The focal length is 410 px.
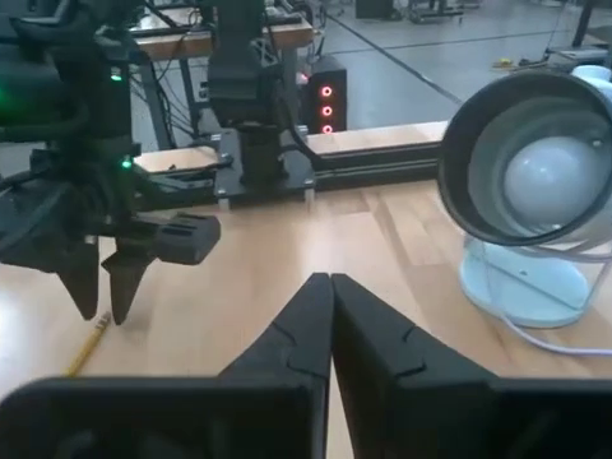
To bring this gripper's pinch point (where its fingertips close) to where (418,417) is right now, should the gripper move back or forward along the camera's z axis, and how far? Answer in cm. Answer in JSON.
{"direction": "back", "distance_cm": 6.1}

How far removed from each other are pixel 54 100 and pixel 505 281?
365mm

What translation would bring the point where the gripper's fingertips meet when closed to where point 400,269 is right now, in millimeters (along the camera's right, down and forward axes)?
(84, 21, 294)

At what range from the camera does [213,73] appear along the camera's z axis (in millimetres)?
441

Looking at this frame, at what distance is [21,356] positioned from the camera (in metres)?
0.34

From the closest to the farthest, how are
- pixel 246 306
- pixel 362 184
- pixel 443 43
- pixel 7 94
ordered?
1. pixel 7 94
2. pixel 246 306
3. pixel 362 184
4. pixel 443 43

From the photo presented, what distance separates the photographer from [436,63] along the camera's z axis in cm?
392.1

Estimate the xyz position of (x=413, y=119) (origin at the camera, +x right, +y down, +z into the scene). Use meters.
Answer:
(0.760, -0.780, 2.931)

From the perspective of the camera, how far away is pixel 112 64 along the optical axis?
255 mm

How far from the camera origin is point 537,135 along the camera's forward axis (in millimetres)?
283

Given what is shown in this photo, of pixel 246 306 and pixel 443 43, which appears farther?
pixel 443 43

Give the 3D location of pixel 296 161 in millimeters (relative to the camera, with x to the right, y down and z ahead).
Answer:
(-13, -90, 544)

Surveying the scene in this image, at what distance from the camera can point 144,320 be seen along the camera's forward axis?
0.36m

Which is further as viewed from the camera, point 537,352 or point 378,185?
point 378,185

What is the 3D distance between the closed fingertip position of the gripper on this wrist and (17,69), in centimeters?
20.7

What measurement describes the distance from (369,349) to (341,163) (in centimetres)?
50.5

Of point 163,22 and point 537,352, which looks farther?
point 163,22

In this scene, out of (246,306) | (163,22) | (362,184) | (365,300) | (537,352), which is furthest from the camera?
(163,22)

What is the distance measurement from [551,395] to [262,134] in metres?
0.48

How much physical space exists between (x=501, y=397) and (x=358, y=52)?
195.01 inches

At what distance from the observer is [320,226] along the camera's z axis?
0.47 m

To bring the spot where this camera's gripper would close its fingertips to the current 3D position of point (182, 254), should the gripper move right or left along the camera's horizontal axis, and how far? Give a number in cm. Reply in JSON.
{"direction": "left", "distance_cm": 9.1}

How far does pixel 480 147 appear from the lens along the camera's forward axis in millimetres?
314

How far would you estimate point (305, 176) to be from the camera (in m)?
0.52

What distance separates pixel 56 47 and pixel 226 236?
0.27m

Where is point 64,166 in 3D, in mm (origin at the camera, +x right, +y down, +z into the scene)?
(-156, -41, 260)

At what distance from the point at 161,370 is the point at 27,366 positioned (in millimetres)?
114
